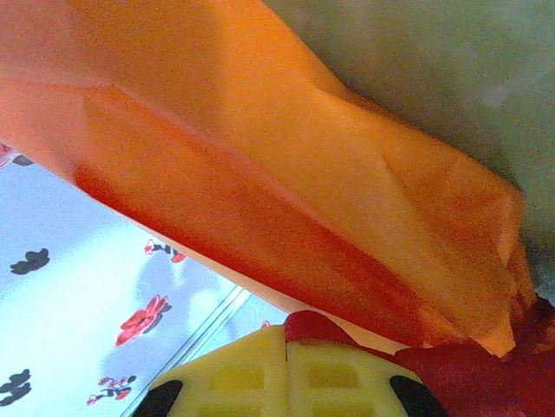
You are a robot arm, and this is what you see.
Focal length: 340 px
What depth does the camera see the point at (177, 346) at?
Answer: It's about 766 millimeters away.
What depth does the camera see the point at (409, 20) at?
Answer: It's about 81 millimeters away.
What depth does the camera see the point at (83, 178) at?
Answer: It's about 95 millimeters away.
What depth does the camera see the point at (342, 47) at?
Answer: It's about 102 millimeters away.
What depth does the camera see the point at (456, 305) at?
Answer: It's about 81 millimeters away.
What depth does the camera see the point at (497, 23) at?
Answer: It's about 69 millimeters away.
